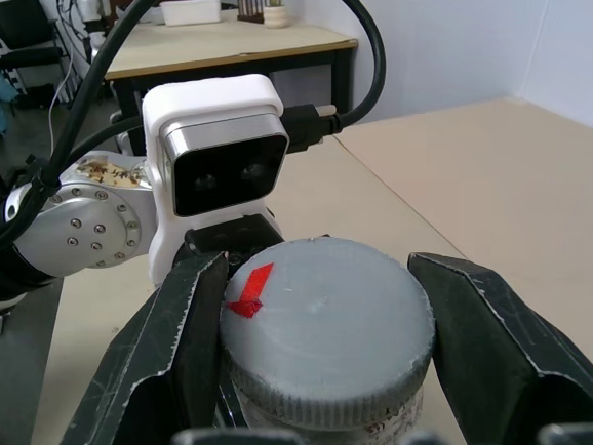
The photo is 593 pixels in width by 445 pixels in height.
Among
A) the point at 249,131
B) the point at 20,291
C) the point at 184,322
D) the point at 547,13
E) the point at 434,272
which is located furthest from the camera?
the point at 547,13

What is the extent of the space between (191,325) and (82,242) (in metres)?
0.18

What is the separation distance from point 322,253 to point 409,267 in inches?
0.91

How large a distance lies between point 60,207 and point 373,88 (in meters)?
0.17

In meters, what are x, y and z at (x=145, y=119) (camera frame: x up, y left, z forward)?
(0.036, 0.054, 0.142)

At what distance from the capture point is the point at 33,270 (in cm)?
22.8

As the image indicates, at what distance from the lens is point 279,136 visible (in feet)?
0.47

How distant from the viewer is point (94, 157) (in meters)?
0.21

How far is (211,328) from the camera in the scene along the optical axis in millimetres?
81

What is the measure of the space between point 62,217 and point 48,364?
0.18 meters

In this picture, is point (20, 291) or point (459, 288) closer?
point (459, 288)

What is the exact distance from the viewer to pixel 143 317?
0.224ft

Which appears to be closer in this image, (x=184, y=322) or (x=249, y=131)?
(x=184, y=322)

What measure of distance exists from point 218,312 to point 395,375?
0.04 m

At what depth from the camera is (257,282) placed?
0.306 feet

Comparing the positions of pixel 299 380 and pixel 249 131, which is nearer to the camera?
pixel 299 380

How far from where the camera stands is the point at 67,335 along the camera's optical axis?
0.34 metres

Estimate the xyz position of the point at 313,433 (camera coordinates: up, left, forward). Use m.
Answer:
(-0.040, -0.003, 0.076)

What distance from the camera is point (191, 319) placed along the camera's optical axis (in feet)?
0.22

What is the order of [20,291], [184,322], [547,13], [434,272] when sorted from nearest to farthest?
[184,322] → [434,272] → [20,291] → [547,13]

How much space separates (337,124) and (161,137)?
7.3 centimetres

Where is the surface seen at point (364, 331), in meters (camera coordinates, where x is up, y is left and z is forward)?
(-0.022, -0.014, 0.082)

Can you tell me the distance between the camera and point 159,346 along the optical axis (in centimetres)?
6.2
